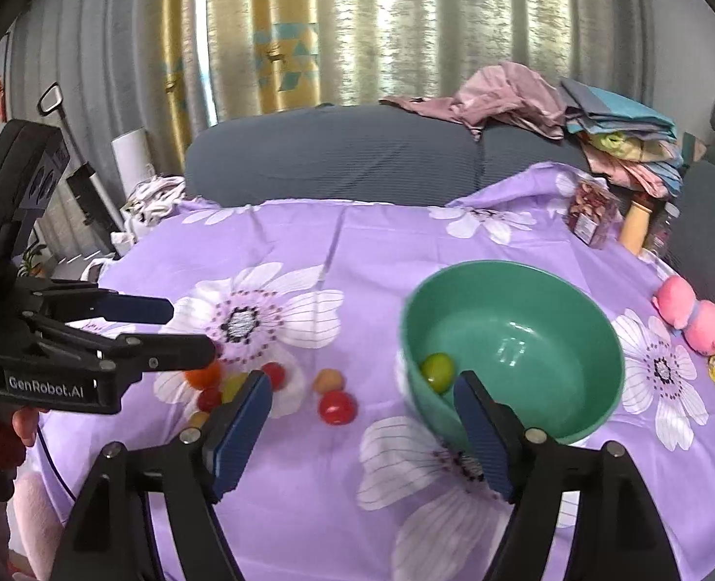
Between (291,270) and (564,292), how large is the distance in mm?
335

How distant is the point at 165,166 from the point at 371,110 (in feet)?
3.295

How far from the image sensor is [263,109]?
963 millimetres

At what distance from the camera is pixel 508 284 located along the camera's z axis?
0.963ft

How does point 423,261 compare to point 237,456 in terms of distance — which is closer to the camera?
point 237,456

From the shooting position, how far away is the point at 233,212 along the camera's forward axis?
61.0 cm

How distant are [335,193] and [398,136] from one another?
0.623 feet

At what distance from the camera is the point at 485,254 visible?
0.419 meters

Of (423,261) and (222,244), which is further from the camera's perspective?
(222,244)

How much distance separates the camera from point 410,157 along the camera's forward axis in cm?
59.1

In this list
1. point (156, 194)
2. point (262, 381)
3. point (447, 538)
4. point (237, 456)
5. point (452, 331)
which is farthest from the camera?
point (156, 194)

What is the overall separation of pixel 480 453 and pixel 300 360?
0.238 m

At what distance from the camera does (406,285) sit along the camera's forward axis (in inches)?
14.71

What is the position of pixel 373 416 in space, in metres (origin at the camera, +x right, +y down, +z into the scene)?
(0.013, 0.102, 0.227)

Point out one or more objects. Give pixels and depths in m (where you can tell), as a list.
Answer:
- green bowl (585,403): 0.200 m
- snack box (590,213): 0.444 m
- pink plush toy (692,315)
- green fruit (437,367): 0.251 m

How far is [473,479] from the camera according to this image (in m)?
0.185

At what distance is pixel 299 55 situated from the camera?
2.654ft

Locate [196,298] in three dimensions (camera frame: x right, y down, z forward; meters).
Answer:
(-0.209, 0.009, 0.350)
